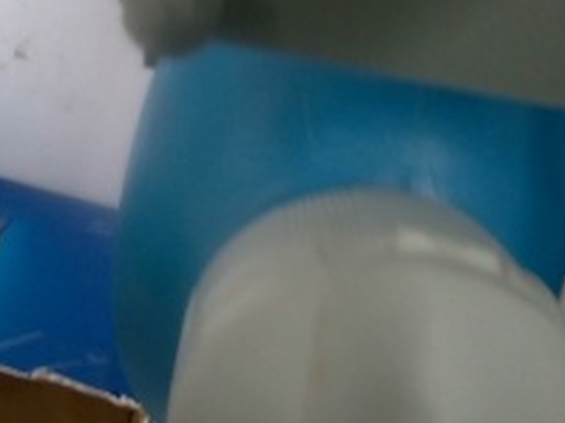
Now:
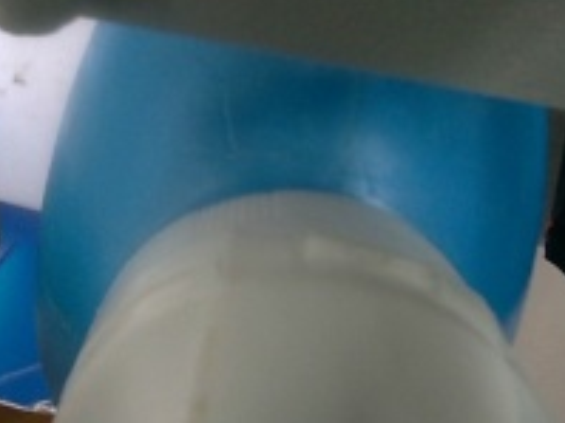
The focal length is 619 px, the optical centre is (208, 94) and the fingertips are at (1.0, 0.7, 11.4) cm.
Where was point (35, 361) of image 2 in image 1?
[35, 330]
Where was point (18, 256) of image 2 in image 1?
[17, 230]
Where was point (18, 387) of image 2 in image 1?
[18, 354]
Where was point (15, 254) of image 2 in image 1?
[13, 228]
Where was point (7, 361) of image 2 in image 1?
[8, 331]
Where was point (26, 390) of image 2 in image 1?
[27, 357]
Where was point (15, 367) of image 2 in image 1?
[12, 335]
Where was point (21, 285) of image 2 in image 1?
[23, 258]
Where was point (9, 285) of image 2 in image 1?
[11, 258]
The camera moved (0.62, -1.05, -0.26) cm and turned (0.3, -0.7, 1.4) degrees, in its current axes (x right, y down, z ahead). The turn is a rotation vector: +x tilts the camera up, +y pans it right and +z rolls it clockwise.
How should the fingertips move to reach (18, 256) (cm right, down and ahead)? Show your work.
Match in image 1: (17, 230)
Lens distortion: small
With the camera's turn undone = (17, 230) rotated by (-0.3, 0.7, -1.4) degrees = (28, 237)
Parallax in y = 237 − 256 = -19 px
Pixels from centre = 237 − 94 = 143 px
Depth = (focal length × move down − pixels from centre × move ahead) / parallax = (619 × (-1.05) − 143 × (-0.26)) / (-19) = (-649.95 − (-37.18)) / (-19) = -612.77 / (-19) = 32.3 cm
Right of the camera = (x − centre x) × depth / focal length = (18 − 208) × 32.3 / 619 = -9.9 cm
Down from the camera = (y − centre y) × depth / focal length = (256 − 94) × 32.3 / 619 = 8.5 cm
From the fingertips = (right, down, depth) − fingertips = (-9.9, 8.5, 32.3) − (1.0, 0.7, 11.4) = (-10.9, 7.8, 20.9) cm
Would the fingertips close on that exact spot? no
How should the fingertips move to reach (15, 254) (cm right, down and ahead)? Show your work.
Match in image 1: (13, 228)
Lens distortion: small
With the camera's turn undone = (13, 228) rotated by (-0.3, 0.7, -1.4) degrees = (24, 236)
Parallax in y = 236 − 254 = -18 px
Pixels from centre = 236 − 94 = 142 px
Depth = (focal length × move down − pixels from centre × move ahead) / parallax = (619 × (-1.05) − 142 × (-0.26)) / (-18) = (-649.95 − (-36.92)) / (-18) = -613.03 / (-18) = 34.1 cm
Right of the camera = (x − centre x) × depth / focal length = (15 − 208) × 34.1 / 619 = -10.6 cm
Down from the camera = (y − centre y) × depth / focal length = (254 − 94) × 34.1 / 619 = 8.8 cm
From the fingertips = (right, down, depth) − fingertips = (-10.6, 8.8, 34.1) − (1.0, 0.7, 11.4) = (-11.6, 8.1, 22.7) cm
Would the fingertips close on that exact spot? no
